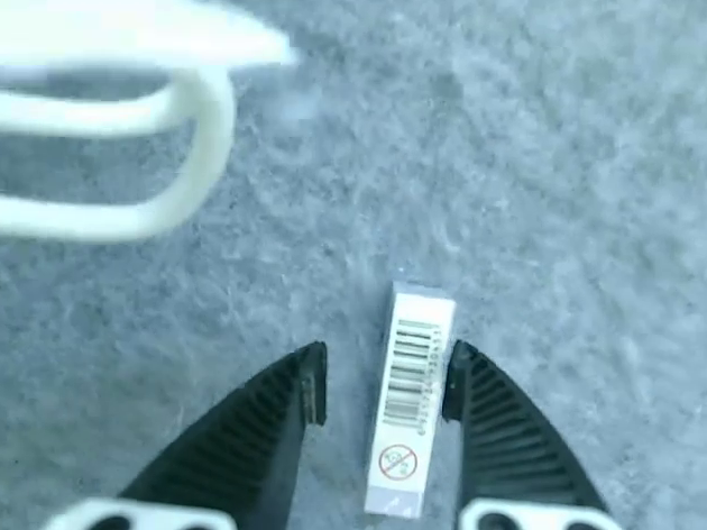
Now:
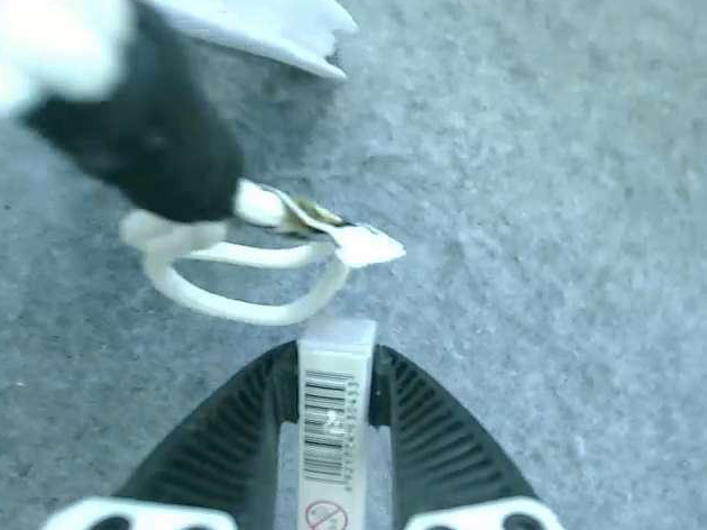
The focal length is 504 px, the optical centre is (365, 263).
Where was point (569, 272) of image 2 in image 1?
[625, 106]
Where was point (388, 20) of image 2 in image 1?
out of view
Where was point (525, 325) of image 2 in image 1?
[556, 193]
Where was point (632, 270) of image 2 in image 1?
out of view
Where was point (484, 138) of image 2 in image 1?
out of view
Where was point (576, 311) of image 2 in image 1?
[633, 166]
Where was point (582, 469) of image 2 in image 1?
[633, 383]
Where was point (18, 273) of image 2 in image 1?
out of view
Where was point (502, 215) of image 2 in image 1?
[520, 20]
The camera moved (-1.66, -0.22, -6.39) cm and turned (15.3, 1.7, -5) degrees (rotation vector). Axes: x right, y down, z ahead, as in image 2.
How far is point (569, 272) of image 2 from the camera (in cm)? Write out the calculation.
Match in image 1: (625, 106)
Lens distortion: small
Corrected for the turn = (625, 106) rotated by (-15.3, -1.7, 5) degrees = (603, 267)
Shift in x = 603 - 569 = 34 px
Pixels from centre = 603 - 365 = 238 px
Depth = (focal length * move right - pixels from centre * move ahead) / shift = (504 * (-1.66) - 238 * (-6.39)) / 34 = (-836.64 - (-1520.82)) / 34 = 684.18 / 34 = 20.1 cm
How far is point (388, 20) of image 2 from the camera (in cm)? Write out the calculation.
Match in image 1: out of view, so can't triangulate
Estimated depth ~ 21.0 cm
